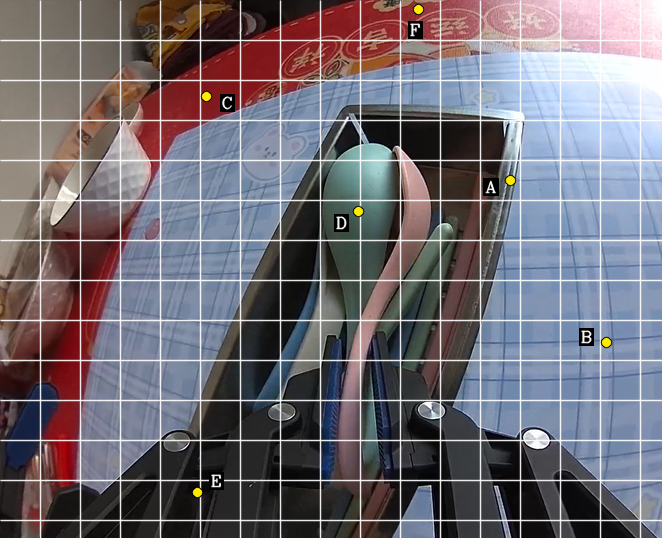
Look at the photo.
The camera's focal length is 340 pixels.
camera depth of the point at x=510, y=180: 4.4 inches
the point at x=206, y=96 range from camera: 14.8 inches
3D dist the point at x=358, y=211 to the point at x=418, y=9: 11.7 inches
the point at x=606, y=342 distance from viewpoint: 4.1 inches
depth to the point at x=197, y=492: 2.5 inches
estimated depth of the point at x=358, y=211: 5.3 inches
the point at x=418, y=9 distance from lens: 10.6 inches
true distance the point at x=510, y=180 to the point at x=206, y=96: 15.7 inches
